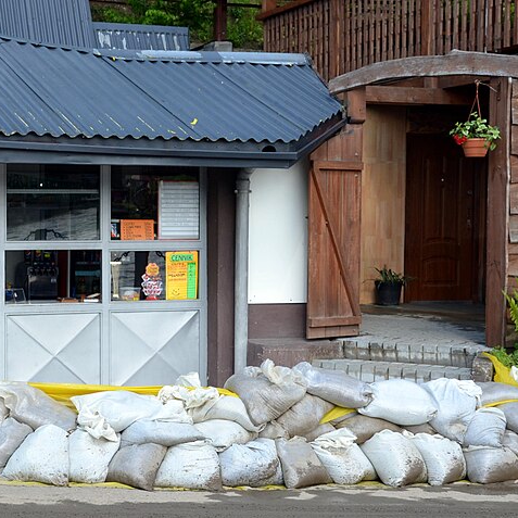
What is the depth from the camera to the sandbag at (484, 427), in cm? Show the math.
Edges: (466, 427), (506, 427)
Real size parallel to the image plane ≈ 29.0 cm
Size in the image = 506 - 466 = 40 px
Focal length ≈ 1040 px
Depth = focal length * real size / size in the image = 1040 * 29.0 / 40 = 754.0 cm
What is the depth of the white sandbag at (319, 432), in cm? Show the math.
Edges: (305, 438), (332, 424)
Real size parallel to the image plane ≈ 22.7 cm
Size in the image = sqrt((332 - 305)^2 + (438 - 424)^2) = 30 px
Depth = focal length * real size / size in the image = 1040 * 22.7 / 30 = 786.9 cm
